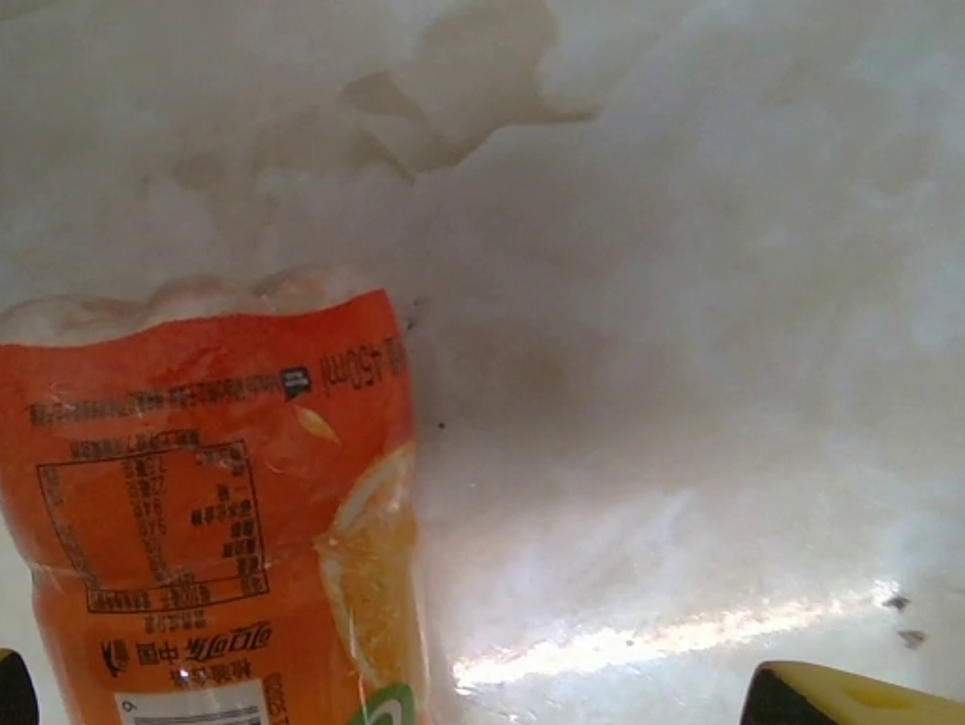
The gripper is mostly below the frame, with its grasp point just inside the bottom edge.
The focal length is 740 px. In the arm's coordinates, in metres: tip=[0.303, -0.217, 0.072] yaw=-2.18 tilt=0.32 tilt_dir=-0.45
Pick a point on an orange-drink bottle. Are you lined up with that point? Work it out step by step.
Orange-drink bottle: pixel (202, 443)
Going straight down, the gripper lands at: (389, 667)
Error right in the picture ≈ -0.021 m
Error up in the picture ≈ 0.033 m
Picture right, in the arm's axes = (cos(yaw), sin(yaw)) = (cos(-2.18), sin(-2.18)) = (-0.572, -0.820)
Picture up, in the arm's axes = (-sin(yaw), cos(yaw)) = (0.820, -0.572)
Move = error right · picture right + error up · picture up = -0.021 · (-0.572, -0.820) + 0.033 · (0.820, -0.572) = (0.039, -0.002) m
Target = tip + move = (0.303, -0.217) + (0.039, -0.002) = (0.342, -0.219) m
Length of the move = √(0.039² + (-0.002)²) = 0.039 m
Lined up (within 0.02 m)? 0.039 ≥ 0.02, so no
